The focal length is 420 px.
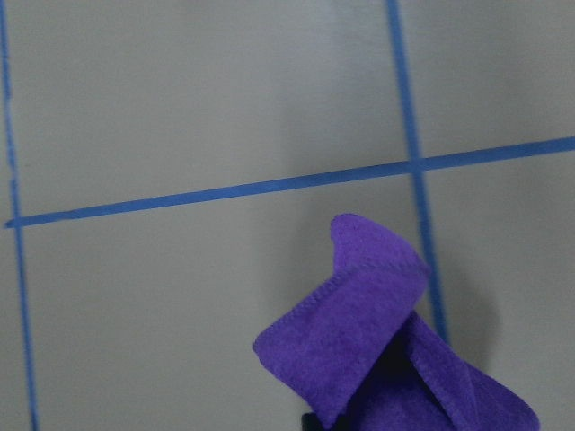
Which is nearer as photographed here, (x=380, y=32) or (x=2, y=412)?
(x=380, y=32)

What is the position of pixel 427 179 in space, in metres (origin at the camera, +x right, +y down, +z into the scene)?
(0.109, -0.028, 0.328)

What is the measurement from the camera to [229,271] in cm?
37.1

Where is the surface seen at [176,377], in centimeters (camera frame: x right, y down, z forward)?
(-10.3, 15.1, 38.3)

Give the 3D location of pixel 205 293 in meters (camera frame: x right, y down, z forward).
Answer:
(-0.076, 0.072, 0.377)

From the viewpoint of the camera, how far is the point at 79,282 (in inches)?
16.22

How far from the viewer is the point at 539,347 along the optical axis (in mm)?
306

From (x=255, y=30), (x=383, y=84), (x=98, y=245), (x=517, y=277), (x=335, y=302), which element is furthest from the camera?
(x=98, y=245)

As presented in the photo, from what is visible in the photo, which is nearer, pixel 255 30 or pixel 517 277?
pixel 517 277

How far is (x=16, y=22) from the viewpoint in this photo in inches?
17.29

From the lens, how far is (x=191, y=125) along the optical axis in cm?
38.1

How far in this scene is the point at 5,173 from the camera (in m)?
0.438

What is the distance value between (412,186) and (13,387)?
0.446 meters

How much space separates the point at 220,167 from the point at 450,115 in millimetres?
197

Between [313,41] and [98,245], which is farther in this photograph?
[98,245]

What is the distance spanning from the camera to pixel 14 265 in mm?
433

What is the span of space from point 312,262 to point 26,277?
0.302m

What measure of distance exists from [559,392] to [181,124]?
37.5 centimetres

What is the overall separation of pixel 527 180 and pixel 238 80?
0.820ft

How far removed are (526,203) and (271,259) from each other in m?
0.204

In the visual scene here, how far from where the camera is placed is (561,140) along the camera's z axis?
304 millimetres

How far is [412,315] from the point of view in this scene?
0.739 ft

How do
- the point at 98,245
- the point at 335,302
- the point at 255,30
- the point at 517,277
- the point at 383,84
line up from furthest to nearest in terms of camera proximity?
the point at 98,245
the point at 255,30
the point at 383,84
the point at 517,277
the point at 335,302
